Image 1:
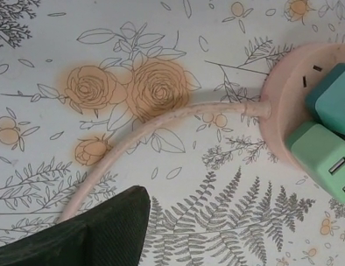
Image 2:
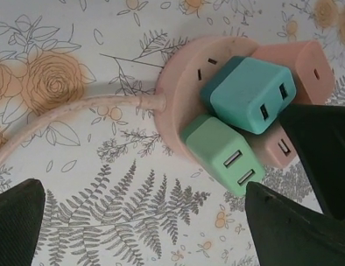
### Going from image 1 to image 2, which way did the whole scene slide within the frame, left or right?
Left.

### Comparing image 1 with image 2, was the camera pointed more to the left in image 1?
Yes.

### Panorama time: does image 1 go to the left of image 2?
Yes.

